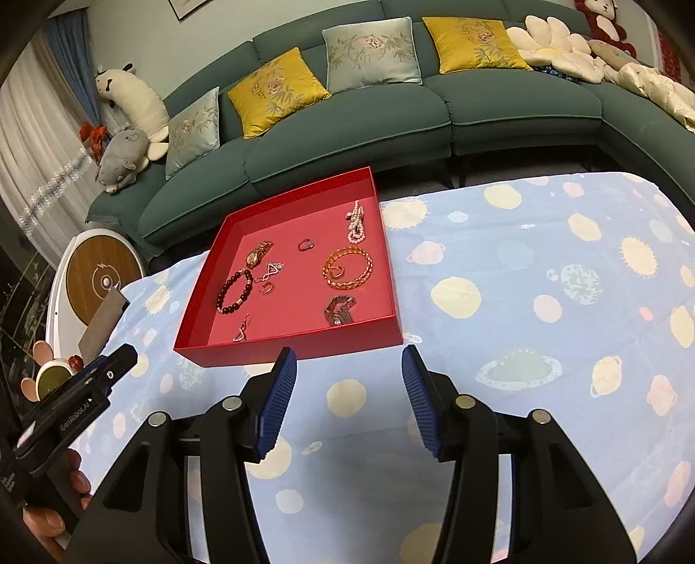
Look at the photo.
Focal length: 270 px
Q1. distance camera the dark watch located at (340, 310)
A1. 25.9cm

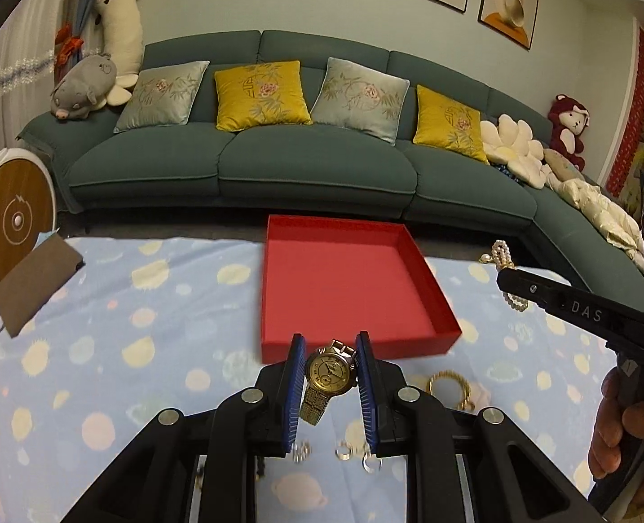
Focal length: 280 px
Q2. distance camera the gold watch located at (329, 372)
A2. 10.5cm

